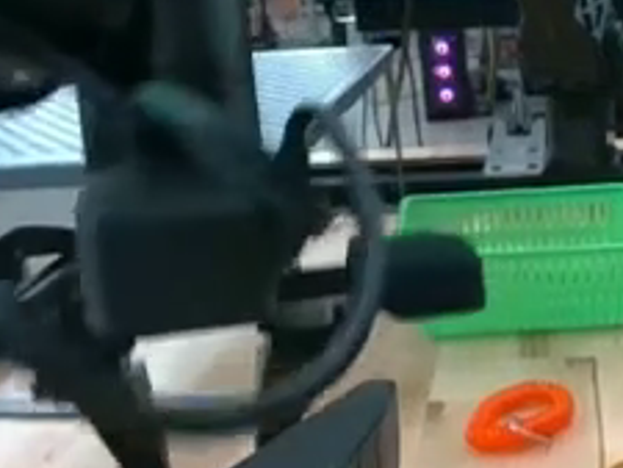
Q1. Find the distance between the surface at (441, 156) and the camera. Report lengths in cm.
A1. 79.6 cm

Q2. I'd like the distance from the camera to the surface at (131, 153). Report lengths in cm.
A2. 25.3 cm

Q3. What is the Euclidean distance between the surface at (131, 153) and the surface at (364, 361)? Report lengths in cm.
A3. 27.9 cm

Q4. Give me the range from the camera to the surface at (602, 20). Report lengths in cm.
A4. 68.0 cm

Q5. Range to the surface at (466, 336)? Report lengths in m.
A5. 0.509 m

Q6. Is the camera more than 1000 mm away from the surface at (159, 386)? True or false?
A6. false

